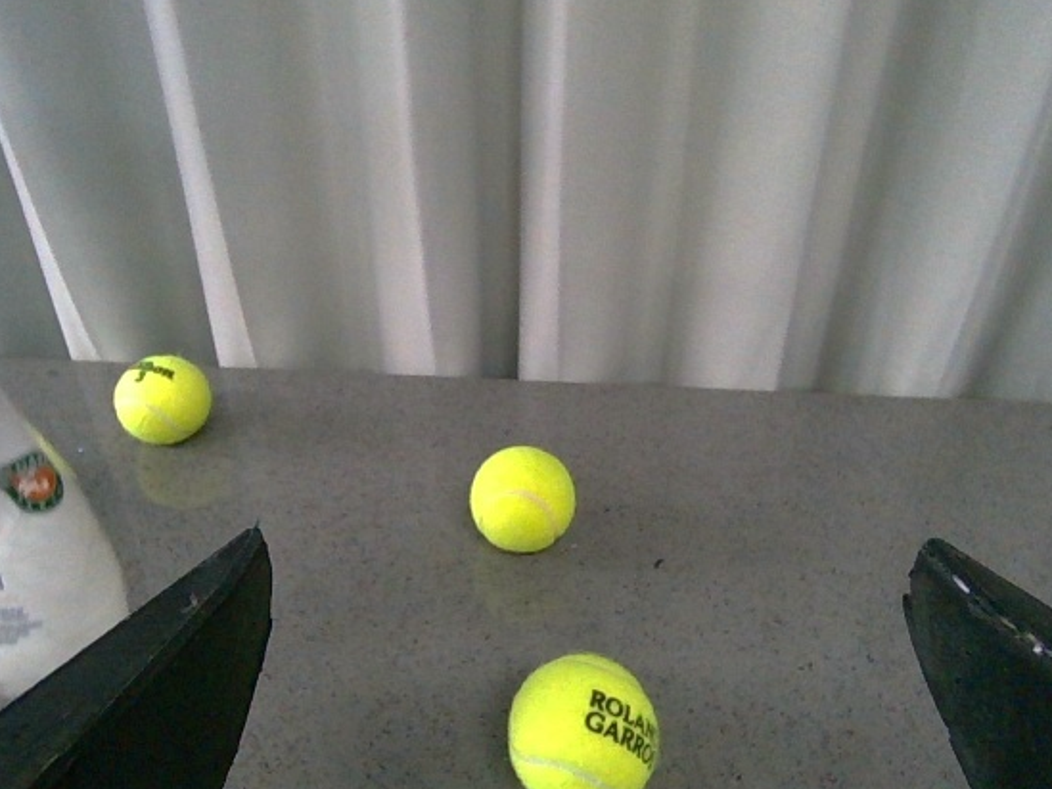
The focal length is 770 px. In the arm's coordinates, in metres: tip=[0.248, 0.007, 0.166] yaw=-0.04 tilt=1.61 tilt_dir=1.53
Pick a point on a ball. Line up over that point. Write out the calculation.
Ball: pixel (585, 734)
Going straight down, the gripper lands: below the image
Offset right in the image: about 0.017 m
Offset up in the image: about 0.136 m
Image right, in the arm's axes = (cos(yaw), sin(yaw)) = (cos(-0.04), sin(-0.04)) = (0.999, -0.040)
Image up, in the arm's axes = (-sin(yaw), cos(yaw)) = (0.040, 0.999)
Move = offset right * image right + offset up * image up = 0.017 * (0.999, -0.040) + 0.136 * (0.040, 0.999) = (0.022, 0.135) m
Target = tip + move = (0.248, 0.007) + (0.022, 0.135) = (0.270, 0.142) m
Length of the move = sqrt(0.022^2 + 0.135^2) = 0.137 m
Already lined up (within 0.02 m)? 0.137 >= 0.02, so no
